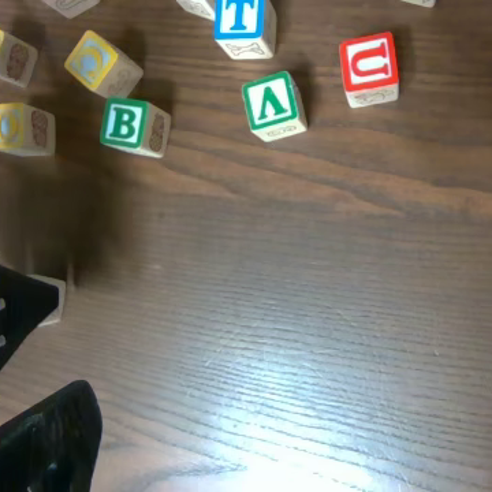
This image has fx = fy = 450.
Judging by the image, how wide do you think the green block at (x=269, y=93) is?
approx. 31 millimeters
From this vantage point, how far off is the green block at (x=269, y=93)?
approx. 257 millimeters
